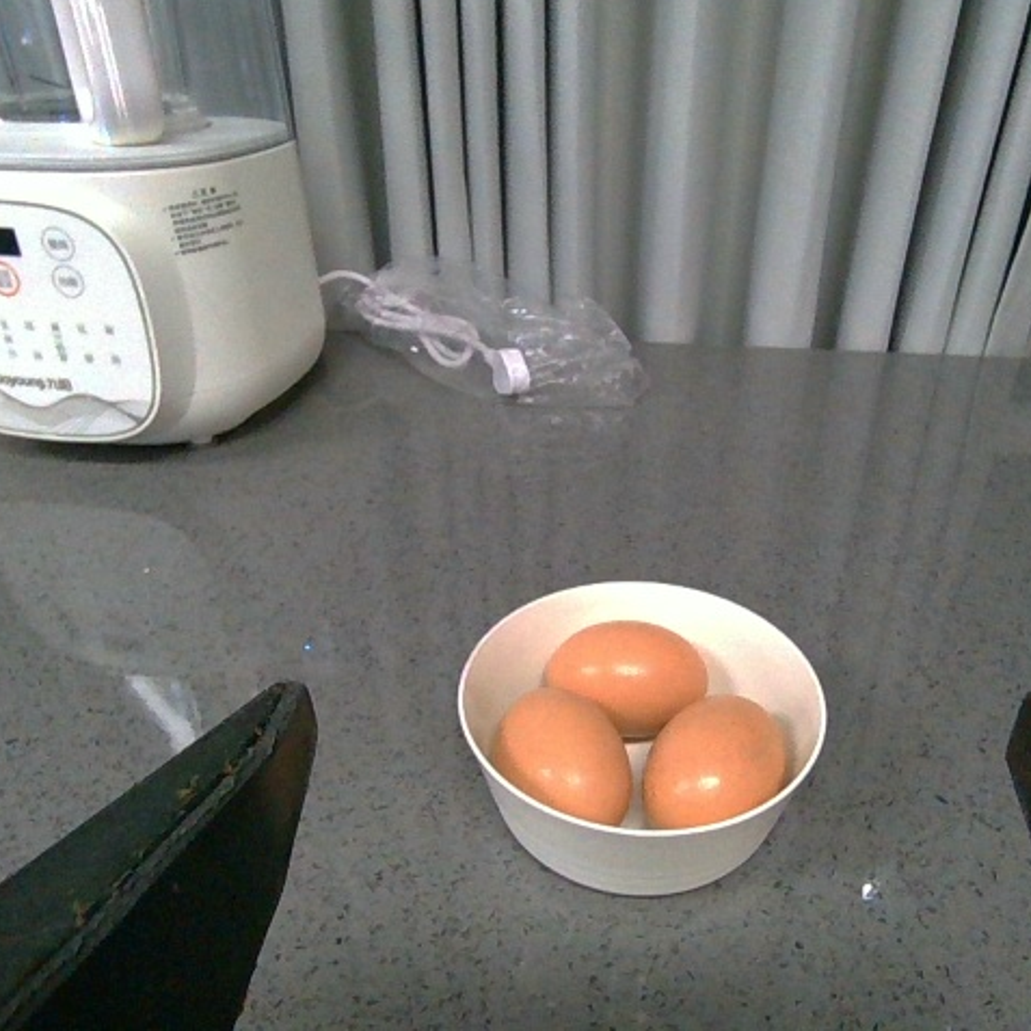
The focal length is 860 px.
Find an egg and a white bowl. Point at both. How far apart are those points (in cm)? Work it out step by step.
Egg: at (718, 759), depth ≈ 25.6 cm
White bowl: at (753, 658), depth ≈ 31.2 cm
Difference in the image plane ≈ 3.0 cm
Depth difference = 31.2 − 25.6 = 5.6 cm
Distance = √(difference in the image plane² + depth difference²) = √(3.0² + 5.6²) = 6.4 cm
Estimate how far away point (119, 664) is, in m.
0.36
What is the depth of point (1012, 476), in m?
0.52
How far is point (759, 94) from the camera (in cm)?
65.3
